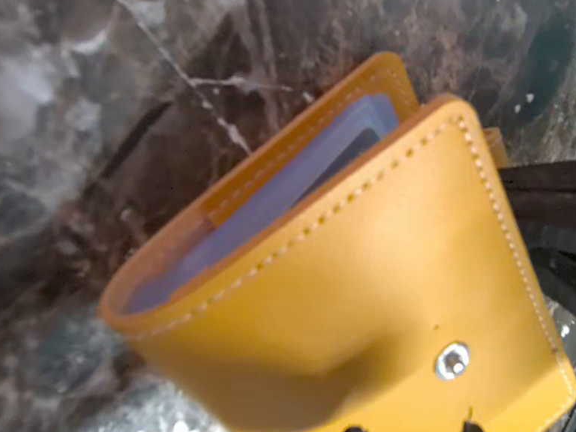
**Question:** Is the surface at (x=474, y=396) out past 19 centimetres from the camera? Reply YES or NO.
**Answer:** NO

